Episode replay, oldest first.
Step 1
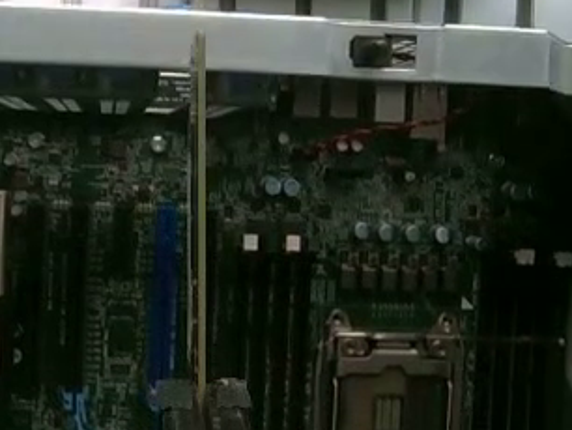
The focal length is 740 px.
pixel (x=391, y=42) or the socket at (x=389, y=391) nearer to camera pixel (x=391, y=42)
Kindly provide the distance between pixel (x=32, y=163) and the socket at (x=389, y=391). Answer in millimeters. 210 mm
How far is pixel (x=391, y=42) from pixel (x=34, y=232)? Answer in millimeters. 202 mm
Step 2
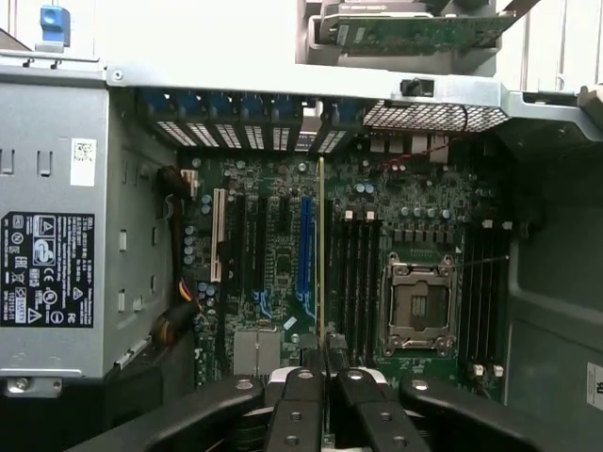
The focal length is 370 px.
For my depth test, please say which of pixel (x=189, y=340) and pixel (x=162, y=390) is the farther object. pixel (x=189, y=340)
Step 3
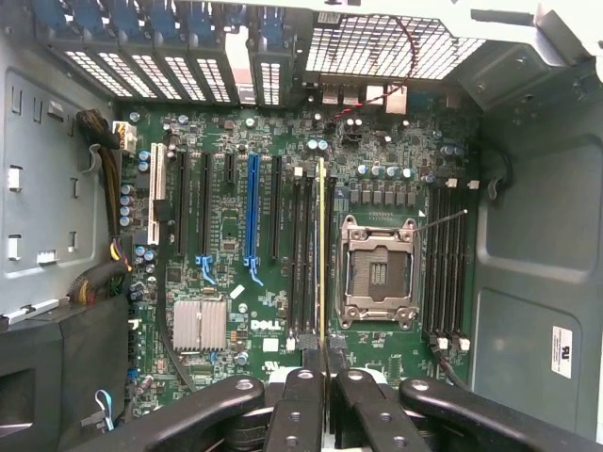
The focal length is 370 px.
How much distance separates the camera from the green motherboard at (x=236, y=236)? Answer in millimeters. 331 mm
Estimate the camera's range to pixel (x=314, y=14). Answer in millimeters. 200 mm
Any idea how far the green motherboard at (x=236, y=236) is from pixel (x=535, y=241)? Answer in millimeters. 238 mm
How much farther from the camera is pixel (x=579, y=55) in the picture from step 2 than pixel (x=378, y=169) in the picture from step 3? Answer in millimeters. 61 mm
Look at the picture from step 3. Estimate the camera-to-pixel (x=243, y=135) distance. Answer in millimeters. 329 mm
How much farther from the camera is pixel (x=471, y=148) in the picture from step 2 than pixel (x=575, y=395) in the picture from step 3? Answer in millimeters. 136 mm
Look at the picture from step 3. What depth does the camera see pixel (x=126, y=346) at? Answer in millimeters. 297 mm
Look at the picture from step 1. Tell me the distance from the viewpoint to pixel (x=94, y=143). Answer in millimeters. 346 mm
